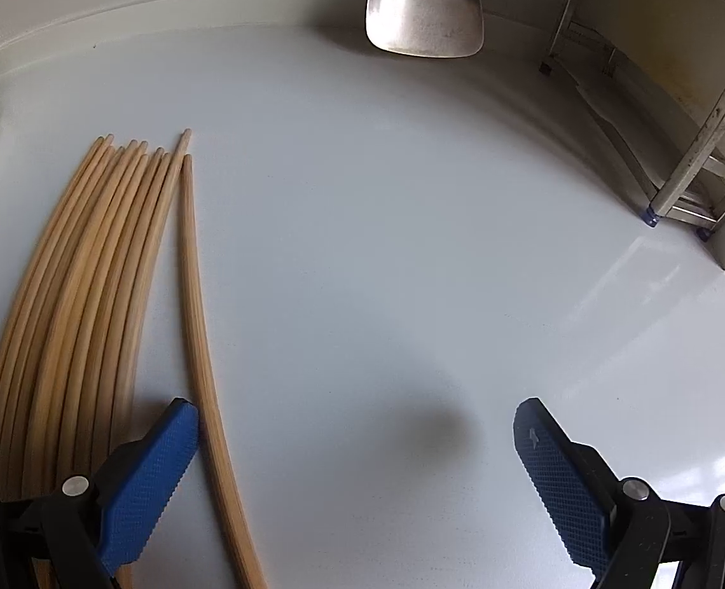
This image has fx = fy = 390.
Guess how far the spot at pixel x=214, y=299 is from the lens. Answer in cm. about 13.7 centimetres
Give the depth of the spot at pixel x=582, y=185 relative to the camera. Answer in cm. about 20.8 centimetres
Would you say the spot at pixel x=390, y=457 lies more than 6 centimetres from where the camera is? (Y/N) Y
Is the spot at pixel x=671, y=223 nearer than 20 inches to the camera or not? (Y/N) Y
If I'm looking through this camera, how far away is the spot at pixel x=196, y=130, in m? about 0.193 metres
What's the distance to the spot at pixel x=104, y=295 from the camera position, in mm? about 125 millimetres
